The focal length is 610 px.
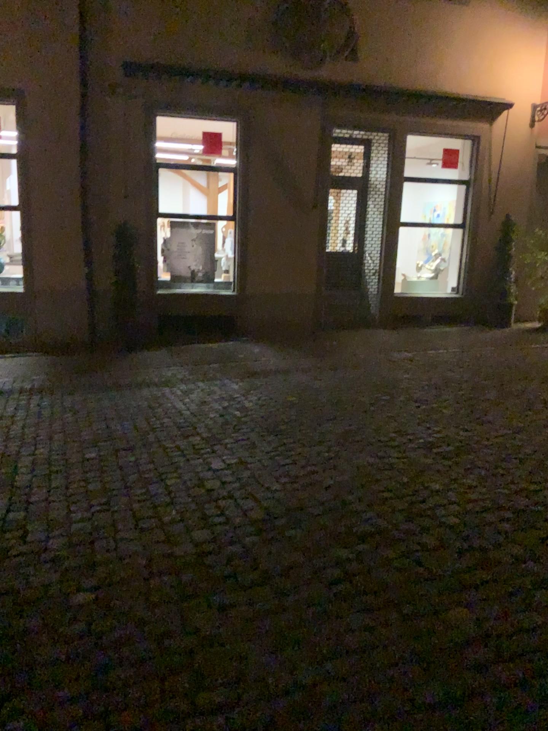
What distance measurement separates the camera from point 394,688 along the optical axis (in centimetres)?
217

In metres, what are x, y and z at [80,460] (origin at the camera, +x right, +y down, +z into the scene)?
(-1.50, 0.80, 4.72)

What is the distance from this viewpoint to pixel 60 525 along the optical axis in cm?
357

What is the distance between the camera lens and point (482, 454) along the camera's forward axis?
469cm

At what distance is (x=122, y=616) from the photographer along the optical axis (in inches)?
104

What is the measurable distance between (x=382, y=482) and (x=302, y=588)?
149 cm

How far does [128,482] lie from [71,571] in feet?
3.99

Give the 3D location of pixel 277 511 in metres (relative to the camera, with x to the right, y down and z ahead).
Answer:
(0.02, 0.95, 3.73)

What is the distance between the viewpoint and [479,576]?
2.89 m

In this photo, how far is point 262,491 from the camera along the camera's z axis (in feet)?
13.3

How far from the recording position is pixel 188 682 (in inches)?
87.4

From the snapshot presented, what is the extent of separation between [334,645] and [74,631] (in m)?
1.09

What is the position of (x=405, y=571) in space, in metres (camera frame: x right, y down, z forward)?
(0.65, 1.04, 2.96)

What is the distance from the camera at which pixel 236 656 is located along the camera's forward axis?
2350mm

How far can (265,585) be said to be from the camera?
2.86 metres
